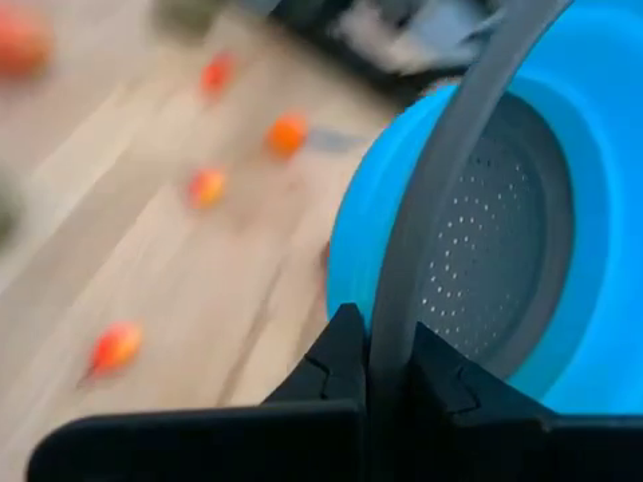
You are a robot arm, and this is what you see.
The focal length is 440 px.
Between the point at (240,185) and the point at (74,208), the lens is nearest to the point at (74,208).
From the viewpoint of this photo, the point at (386,461) is 7.7 centimetres away.
Measured from the camera, the closer of the point at (114,205) and the point at (6,406) is the point at (6,406).
From the lens, the point at (145,309) is about 38.1 centimetres away.
The z-distance from the camera to the point at (91,300) is 36.6 centimetres.
